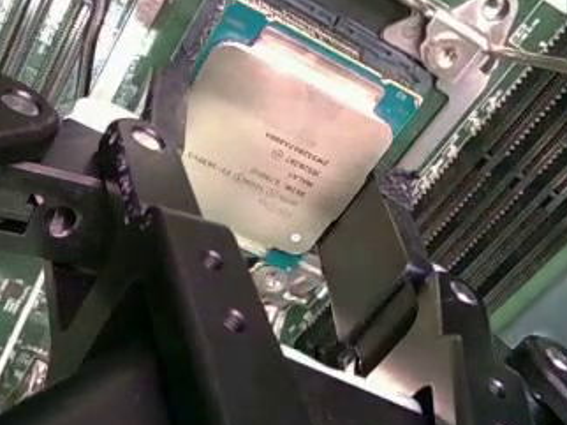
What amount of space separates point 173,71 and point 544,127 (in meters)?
0.087

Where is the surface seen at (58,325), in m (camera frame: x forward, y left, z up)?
(0.103, 0.034, -0.017)

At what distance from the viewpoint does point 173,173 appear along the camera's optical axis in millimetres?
105

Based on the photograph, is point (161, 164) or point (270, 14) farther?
point (270, 14)

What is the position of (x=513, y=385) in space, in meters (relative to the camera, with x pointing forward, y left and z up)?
(0.102, -0.032, -0.024)

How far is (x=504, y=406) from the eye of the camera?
9.6cm

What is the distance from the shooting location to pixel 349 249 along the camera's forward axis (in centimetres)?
14.9

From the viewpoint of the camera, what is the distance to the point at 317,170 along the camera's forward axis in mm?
149

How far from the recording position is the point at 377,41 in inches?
5.86

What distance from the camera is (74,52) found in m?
0.148

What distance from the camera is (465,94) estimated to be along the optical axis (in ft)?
0.519

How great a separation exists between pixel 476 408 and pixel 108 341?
48mm

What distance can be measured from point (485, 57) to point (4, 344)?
0.496 feet

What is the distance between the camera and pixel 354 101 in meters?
0.142

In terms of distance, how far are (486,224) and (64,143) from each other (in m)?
0.111

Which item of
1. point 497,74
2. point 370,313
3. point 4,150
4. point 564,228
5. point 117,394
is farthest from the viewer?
point 564,228

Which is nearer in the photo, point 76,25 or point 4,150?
point 4,150
